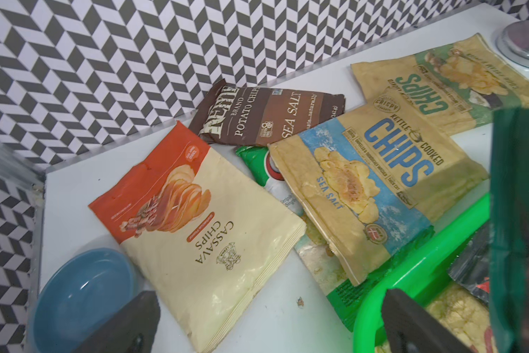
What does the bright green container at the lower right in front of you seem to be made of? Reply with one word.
Plastic

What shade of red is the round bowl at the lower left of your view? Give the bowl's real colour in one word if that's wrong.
Blue

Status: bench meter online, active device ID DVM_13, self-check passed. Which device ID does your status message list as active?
The active device ID is DVM_13.

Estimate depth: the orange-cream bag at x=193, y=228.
319 millimetres

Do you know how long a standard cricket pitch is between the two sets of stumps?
22 yards, about 20 metres

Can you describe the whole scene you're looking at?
I see several bags of chips spread out on a white table, including cassava chips, kettle cooked chips and a brown bag of sea salt potato chips. A blue bowl sits at the lower left and part of a bright green container is at the lower right. Panels with a black, grey and white geometric pattern stand behind the table.

